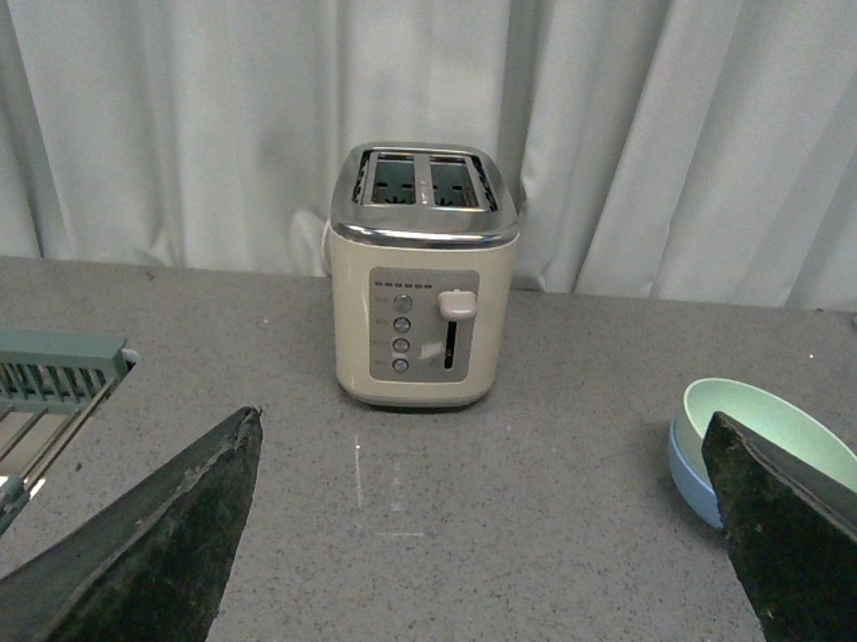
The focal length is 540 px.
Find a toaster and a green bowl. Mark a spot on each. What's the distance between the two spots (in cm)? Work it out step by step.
Toaster: at (435, 347), depth ≈ 44.1 cm
Green bowl: at (784, 424), depth ≈ 42.0 cm
Gap in the image plane ≈ 28.2 cm
Depth gap = 44.1 - 42.0 = 2.1 cm
Total distance = √(gap in the image plane² + depth gap²) = √(28.2² + 2.1²) = 28.3 cm
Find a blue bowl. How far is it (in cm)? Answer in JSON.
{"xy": [698, 491], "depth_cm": 37.9}
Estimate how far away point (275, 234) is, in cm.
67.9
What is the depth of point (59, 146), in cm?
61.4
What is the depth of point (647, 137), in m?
0.579
